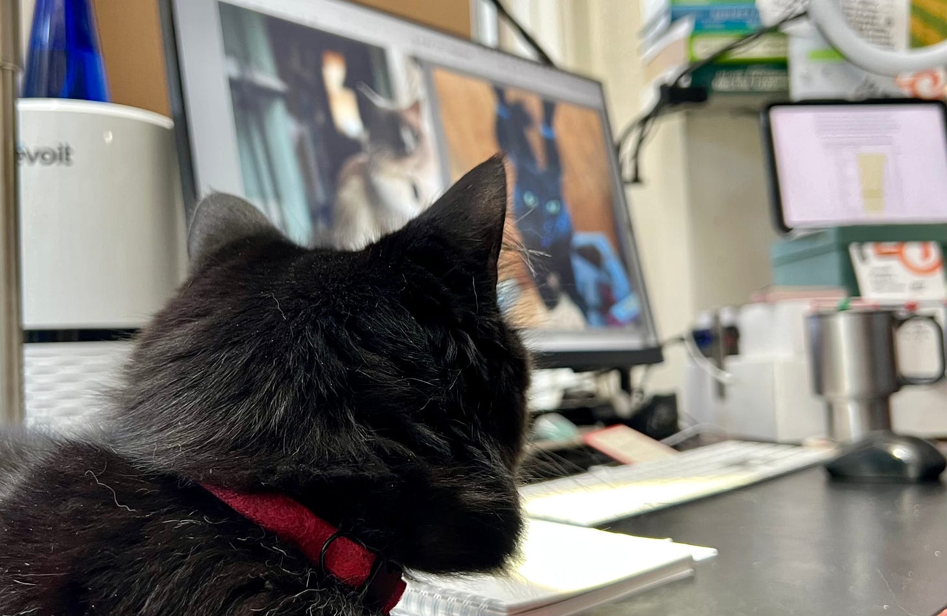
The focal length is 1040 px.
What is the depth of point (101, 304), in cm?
80.7
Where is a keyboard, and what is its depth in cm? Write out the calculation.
Position in the image: (665, 481)
Edge pixels: (525, 506), (830, 449)
Apparent size = sqrt((830 - 525)**2 + (506 - 449)**2) = 310 px
Real size ~ 27.2 cm
Depth = focal length * real size / apparent size = 1040 * 27.2 / 310 = 91.3 cm
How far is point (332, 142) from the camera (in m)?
0.98
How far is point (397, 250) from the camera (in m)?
0.66
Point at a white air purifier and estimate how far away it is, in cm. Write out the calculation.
Position in the image: (92, 244)
Edge pixels: (66, 420), (109, 104)
Apparent size = sqrt((109 - 66)**2 + (420 - 104)**2) = 319 px
Real size ~ 24.7 cm
Depth = focal length * real size / apparent size = 1040 * 24.7 / 319 = 80.5 cm
